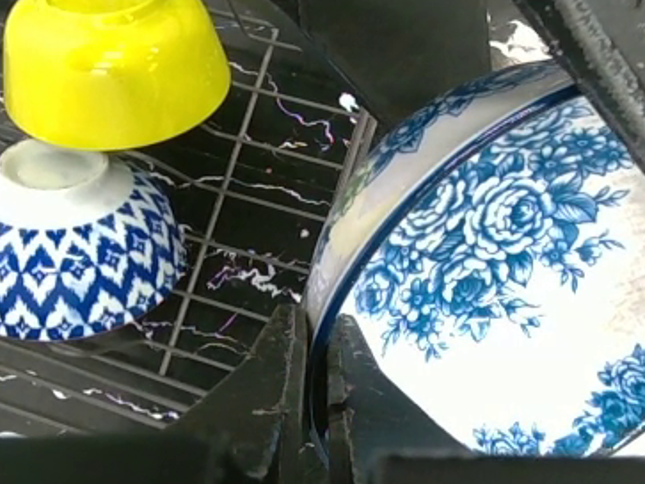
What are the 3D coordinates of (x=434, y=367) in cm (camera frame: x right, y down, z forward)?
(2.8, 3.2, 17.6)

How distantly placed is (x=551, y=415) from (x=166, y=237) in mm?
208

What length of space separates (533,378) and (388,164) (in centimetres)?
8.7

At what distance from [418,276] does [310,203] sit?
0.236 metres

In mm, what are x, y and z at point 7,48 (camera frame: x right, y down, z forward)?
(-145, -89, 320)

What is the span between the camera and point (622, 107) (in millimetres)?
99

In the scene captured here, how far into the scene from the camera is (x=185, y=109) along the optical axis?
32.6 centimetres

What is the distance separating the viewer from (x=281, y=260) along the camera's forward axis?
0.394 metres

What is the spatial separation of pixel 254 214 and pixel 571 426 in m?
0.251

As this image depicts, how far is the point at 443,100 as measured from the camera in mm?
133

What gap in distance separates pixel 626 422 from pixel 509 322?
4.2 cm

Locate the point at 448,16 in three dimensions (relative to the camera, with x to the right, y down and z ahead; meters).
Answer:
(0.033, -0.058, 0.179)

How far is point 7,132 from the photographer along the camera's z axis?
0.432 meters

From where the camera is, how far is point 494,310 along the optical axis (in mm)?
177

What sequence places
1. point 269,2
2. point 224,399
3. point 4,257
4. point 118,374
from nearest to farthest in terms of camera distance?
1. point 224,399
2. point 269,2
3. point 4,257
4. point 118,374

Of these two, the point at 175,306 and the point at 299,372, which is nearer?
the point at 299,372

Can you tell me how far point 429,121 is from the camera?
12.8cm

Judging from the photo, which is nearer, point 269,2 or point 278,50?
point 269,2

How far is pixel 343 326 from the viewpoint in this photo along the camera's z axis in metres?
0.128

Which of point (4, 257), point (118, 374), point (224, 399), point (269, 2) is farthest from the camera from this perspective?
point (118, 374)

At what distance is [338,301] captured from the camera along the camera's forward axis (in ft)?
0.390

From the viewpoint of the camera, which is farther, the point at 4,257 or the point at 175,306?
the point at 175,306

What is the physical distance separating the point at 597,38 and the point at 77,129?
26.7 cm
